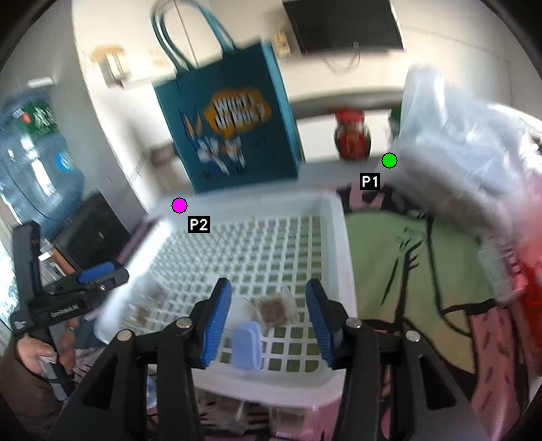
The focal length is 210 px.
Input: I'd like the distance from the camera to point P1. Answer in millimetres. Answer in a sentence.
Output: The distance between the lens and point P1 is 284 millimetres.
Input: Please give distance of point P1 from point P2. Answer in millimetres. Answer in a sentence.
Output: Point P1 and point P2 sit about 456 millimetres from each other.
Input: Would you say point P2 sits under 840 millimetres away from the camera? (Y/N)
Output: Y
